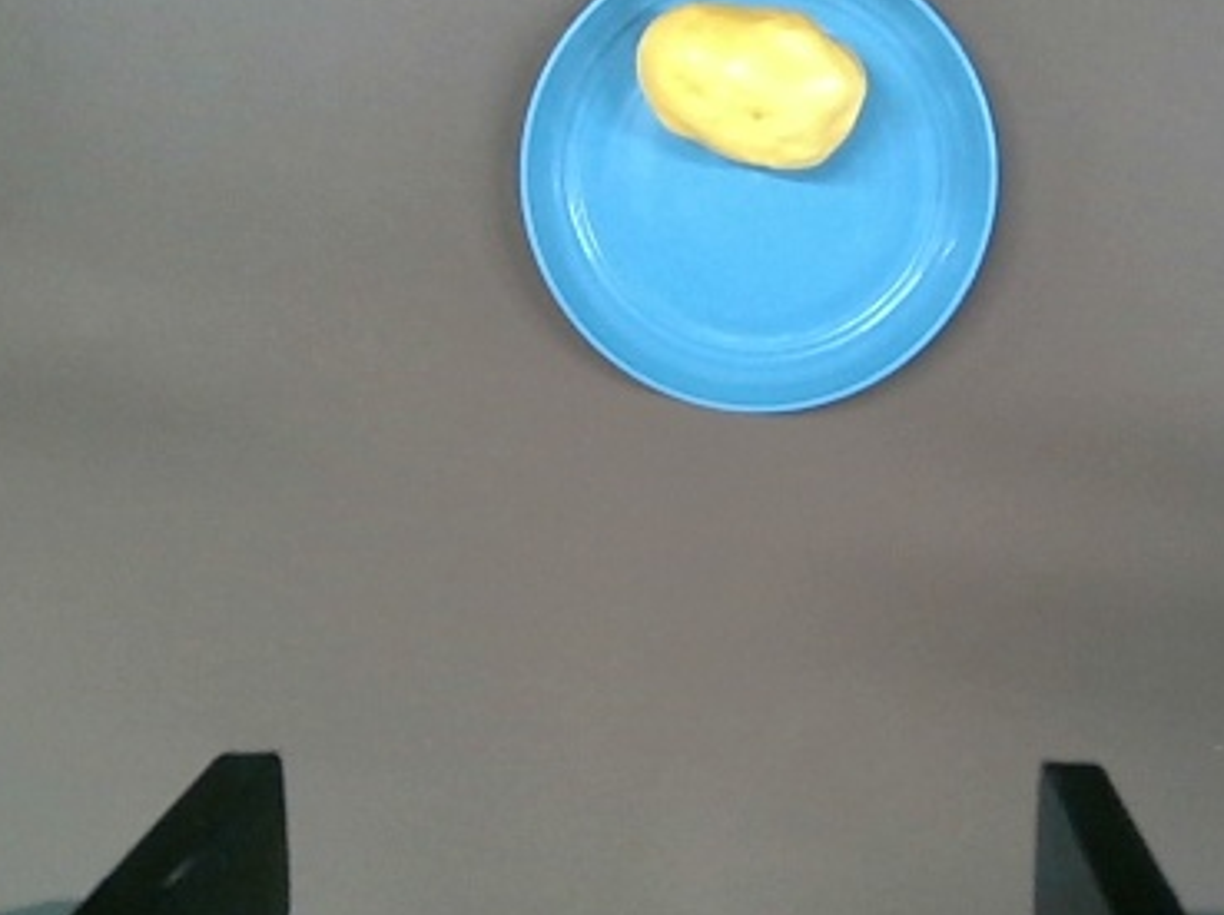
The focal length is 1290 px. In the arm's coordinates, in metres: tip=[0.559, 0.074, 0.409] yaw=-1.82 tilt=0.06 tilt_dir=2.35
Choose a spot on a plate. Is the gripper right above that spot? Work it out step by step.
Plate: at (738, 286)
Spot straight below the gripper: (751, 309)
Gap right in the image ≈ -0.006 m
Gap up in the image ≈ 0.010 m
Image right, in the arm's axes = (cos(yaw), sin(yaw)) = (cos(-1.82), sin(-1.82)) = (-0.247, -0.969)
Image up, in the arm's axes = (-sin(yaw), cos(yaw)) = (0.969, -0.247)
Move = gap right × image right + gap up × image up = -0.006 × (-0.247, -0.969) + 0.010 × (0.969, -0.247) = (0.011, 0.003) m
Target = tip + move = (0.559, 0.074) + (0.011, 0.003) = (0.570, 0.077) m
Length of the move = √(0.011² + 0.003²) = 0.011 m
Lined up (within 0.02 m)? 0.011 < 0.02, so yes
